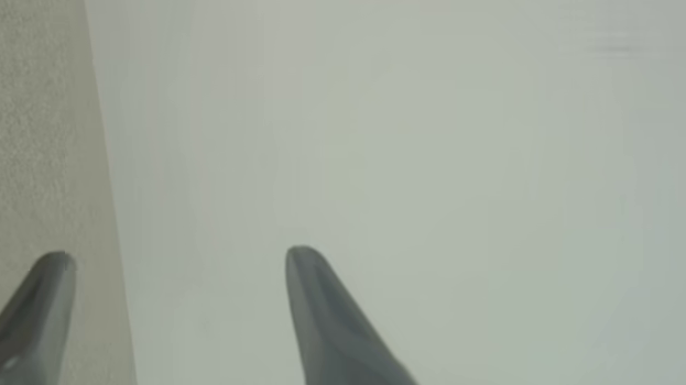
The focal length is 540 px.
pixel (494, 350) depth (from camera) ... 77.1 cm
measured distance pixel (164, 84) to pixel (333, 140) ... 20.3 cm
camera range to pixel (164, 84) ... 59.3 cm
